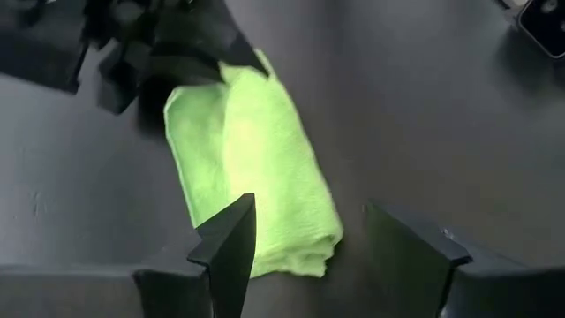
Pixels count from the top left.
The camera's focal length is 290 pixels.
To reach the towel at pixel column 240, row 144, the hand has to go left.
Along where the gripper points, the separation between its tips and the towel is 70 millimeters.
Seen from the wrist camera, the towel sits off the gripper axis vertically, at 6 millimeters up.
